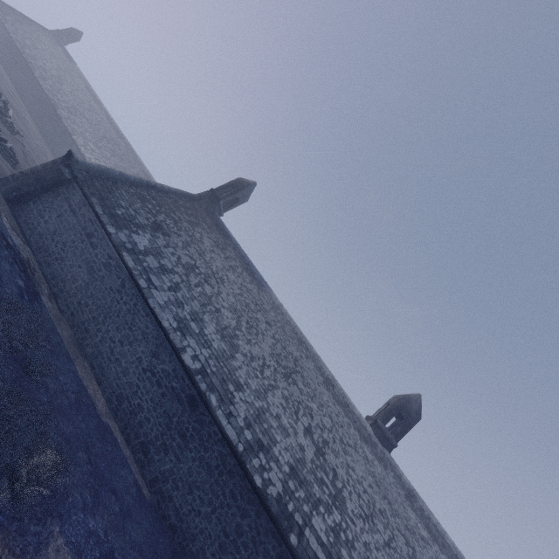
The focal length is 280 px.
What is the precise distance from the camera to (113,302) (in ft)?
36.6

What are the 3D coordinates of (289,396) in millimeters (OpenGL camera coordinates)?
(481, -5580, -13375)

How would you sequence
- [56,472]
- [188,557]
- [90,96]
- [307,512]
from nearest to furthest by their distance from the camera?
[56,472]
[188,557]
[307,512]
[90,96]

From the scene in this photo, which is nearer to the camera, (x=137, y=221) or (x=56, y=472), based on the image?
(x=56, y=472)

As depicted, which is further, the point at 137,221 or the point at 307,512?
the point at 137,221

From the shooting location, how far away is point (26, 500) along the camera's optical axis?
462 cm

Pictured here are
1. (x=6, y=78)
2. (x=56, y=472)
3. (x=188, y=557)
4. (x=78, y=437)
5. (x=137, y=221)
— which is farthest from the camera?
(x=6, y=78)

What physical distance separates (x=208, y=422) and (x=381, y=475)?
10.6m

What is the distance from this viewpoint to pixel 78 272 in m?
11.5

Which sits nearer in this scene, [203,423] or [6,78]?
[203,423]

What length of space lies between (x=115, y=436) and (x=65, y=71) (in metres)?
57.6

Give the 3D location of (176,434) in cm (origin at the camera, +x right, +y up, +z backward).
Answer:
(-358, -540, -974)

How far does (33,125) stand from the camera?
32.2m

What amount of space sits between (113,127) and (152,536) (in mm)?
50694

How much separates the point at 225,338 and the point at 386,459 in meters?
11.7

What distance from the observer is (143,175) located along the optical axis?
1543 inches

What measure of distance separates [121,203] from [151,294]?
18.6 feet

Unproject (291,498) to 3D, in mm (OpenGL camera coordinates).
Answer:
(418, -7749, -9898)

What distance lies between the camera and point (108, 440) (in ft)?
28.2

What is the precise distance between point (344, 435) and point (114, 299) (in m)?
12.9

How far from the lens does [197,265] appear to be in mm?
14984

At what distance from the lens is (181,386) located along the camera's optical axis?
10.3 m

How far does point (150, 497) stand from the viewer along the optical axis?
29.3 feet
